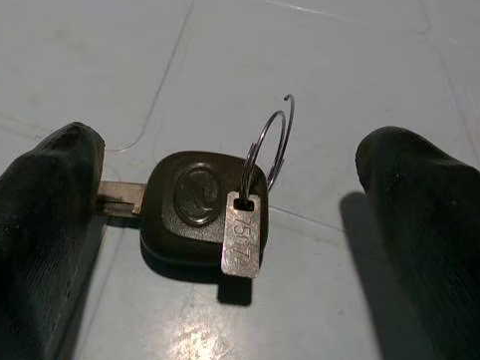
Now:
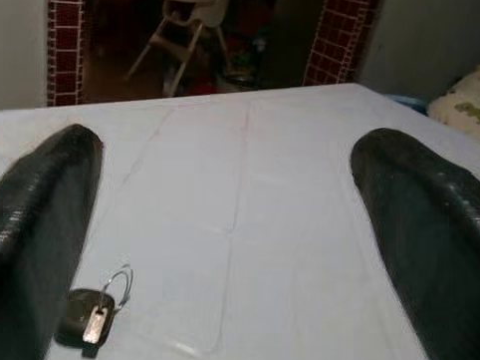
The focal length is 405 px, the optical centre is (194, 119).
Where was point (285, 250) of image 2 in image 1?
out of view
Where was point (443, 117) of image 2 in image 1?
out of view
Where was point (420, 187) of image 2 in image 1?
on the gripper
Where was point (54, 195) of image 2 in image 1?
on the gripper
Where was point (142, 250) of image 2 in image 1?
[276, 71]
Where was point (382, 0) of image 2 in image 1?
out of view
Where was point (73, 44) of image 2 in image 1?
out of view
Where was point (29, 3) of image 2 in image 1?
out of view
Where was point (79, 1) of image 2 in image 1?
out of view
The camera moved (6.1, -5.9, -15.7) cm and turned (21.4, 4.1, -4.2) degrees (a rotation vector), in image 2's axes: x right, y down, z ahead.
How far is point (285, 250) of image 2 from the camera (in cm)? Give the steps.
Match in image 1: out of view, so can't triangulate
Depth ≈ 34.4 cm
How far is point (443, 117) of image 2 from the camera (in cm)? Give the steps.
Match in image 1: out of view, so can't triangulate
Depth ≈ 107.0 cm
